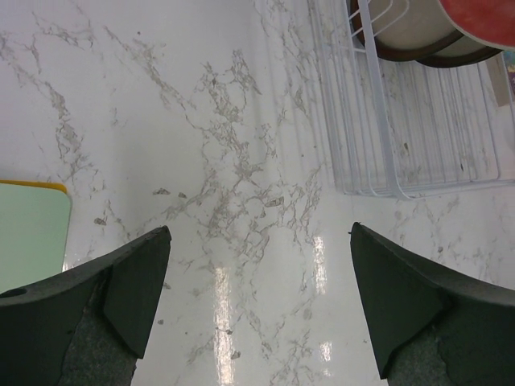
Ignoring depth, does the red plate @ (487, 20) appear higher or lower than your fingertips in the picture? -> Higher.
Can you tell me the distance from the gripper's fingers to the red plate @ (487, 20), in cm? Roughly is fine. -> About 31 cm.
